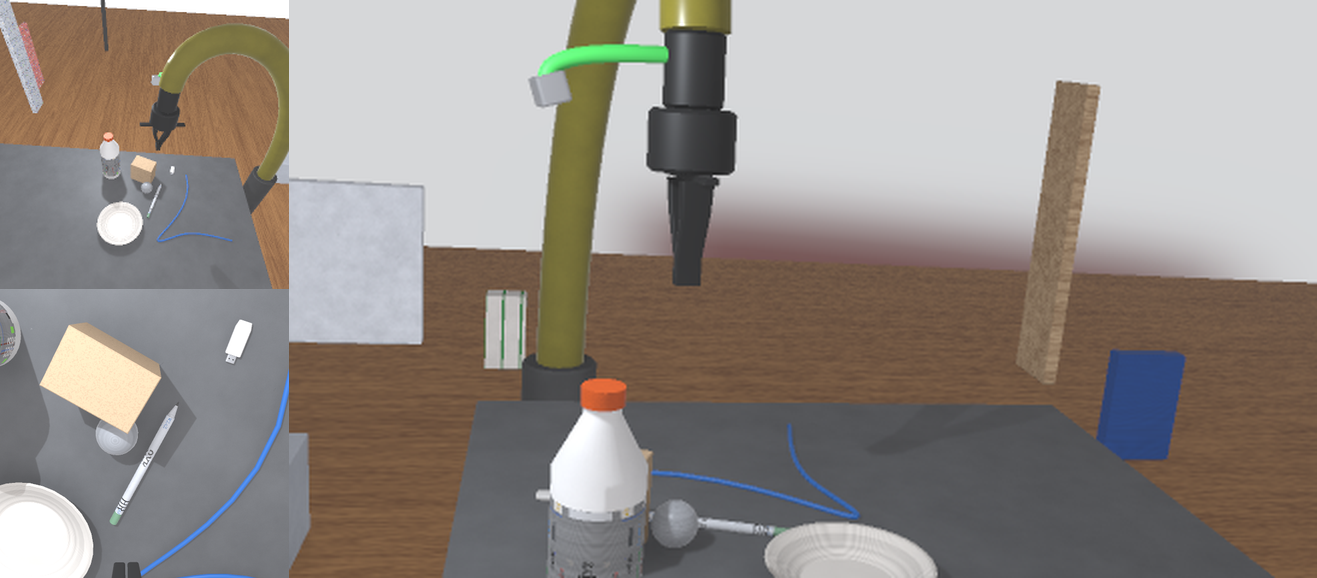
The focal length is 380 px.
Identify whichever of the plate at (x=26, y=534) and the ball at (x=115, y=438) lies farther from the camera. plate
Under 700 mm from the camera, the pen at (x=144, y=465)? yes
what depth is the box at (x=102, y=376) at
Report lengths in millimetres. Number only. 280
